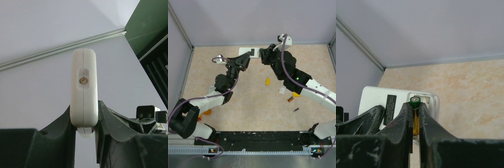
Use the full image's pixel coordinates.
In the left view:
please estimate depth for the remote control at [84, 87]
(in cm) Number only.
9.2

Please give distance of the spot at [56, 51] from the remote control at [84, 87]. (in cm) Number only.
82.8

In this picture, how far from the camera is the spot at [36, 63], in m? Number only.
0.861

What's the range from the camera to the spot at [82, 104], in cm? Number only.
8.9

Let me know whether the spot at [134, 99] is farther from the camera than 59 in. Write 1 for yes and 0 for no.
0

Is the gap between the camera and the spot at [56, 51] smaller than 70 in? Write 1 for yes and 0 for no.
1

